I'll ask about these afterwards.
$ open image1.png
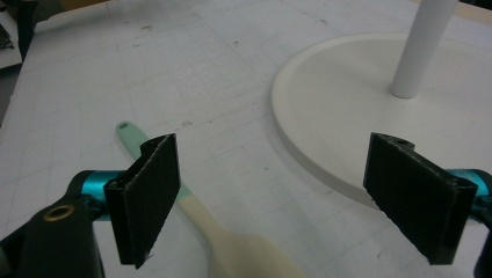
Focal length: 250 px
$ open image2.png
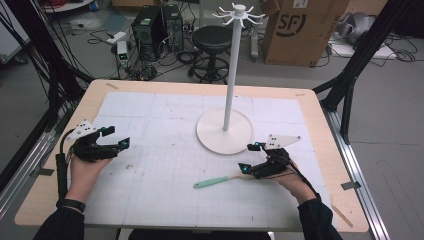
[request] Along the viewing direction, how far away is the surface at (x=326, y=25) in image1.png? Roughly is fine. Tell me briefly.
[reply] Approximately 32 cm.
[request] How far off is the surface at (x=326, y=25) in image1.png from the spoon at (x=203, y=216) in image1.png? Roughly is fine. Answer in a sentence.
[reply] My estimate is 28 cm.
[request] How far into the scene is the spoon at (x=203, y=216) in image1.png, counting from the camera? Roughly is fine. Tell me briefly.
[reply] 15 cm, roughly.
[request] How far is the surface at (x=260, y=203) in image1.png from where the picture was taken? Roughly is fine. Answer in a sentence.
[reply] The camera is 16 cm from the surface at (x=260, y=203) in image1.png.
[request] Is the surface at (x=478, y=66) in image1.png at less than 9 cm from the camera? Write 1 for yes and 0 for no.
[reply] 0
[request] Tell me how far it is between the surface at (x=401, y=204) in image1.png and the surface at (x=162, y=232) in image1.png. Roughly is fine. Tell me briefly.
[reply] 13 cm or so.
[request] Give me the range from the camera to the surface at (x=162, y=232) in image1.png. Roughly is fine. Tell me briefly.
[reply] Estimated at 15 cm.
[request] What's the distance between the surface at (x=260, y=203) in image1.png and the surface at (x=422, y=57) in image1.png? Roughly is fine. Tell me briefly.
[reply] Best guess: 15 cm.
